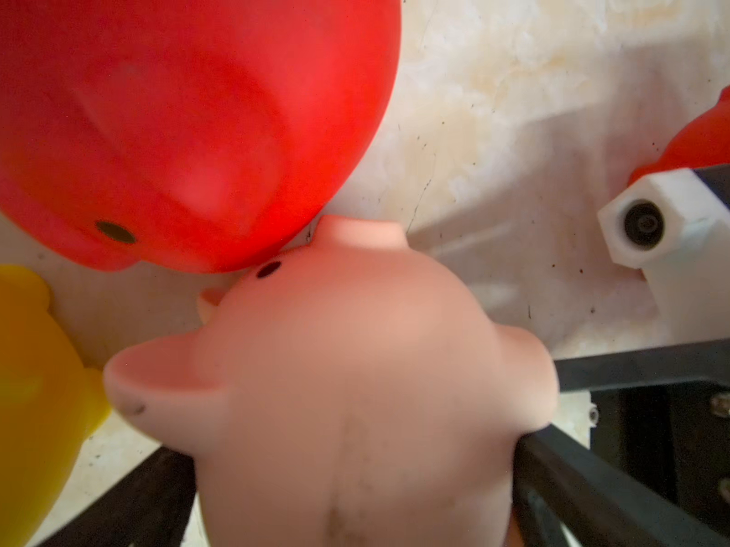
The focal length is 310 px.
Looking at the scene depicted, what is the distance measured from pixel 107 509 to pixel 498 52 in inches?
9.72

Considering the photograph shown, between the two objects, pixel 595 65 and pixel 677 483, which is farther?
pixel 595 65

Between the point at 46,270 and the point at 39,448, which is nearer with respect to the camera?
the point at 39,448

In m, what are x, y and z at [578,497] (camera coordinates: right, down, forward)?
(0.046, 0.045, 0.069)

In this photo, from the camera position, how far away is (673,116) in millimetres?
233

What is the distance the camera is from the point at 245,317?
0.073m

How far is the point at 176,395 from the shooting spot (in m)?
0.064

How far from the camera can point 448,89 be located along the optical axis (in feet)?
0.576

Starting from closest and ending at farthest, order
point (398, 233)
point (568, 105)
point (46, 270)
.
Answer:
1. point (398, 233)
2. point (46, 270)
3. point (568, 105)

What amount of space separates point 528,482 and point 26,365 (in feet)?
0.438

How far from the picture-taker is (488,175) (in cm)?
18.6

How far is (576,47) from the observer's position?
0.203 metres

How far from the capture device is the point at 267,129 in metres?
0.062

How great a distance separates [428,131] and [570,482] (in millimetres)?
155

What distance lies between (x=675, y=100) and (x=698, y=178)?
15.7 cm

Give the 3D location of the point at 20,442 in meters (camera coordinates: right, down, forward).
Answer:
(-0.085, 0.039, 0.071)

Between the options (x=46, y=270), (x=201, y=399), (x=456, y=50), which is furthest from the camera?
(x=456, y=50)

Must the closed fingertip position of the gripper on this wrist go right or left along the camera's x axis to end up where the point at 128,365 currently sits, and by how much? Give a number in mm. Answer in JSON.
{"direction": "left", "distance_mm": 50}

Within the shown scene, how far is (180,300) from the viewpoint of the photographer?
0.447ft

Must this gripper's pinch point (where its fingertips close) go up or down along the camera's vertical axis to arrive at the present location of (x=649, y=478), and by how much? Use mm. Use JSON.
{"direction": "down", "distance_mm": 19}

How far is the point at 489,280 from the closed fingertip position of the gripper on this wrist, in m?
0.130

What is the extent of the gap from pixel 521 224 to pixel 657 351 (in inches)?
4.22

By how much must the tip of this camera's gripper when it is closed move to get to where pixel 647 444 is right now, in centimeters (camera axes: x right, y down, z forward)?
(10.7, 0.9, 2.2)

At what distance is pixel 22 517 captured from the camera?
0.074 metres

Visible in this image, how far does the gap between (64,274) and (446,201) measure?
18.5 cm

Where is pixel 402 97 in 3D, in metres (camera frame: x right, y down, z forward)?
(0.020, -0.089, 0.167)

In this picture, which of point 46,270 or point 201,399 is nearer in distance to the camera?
point 201,399
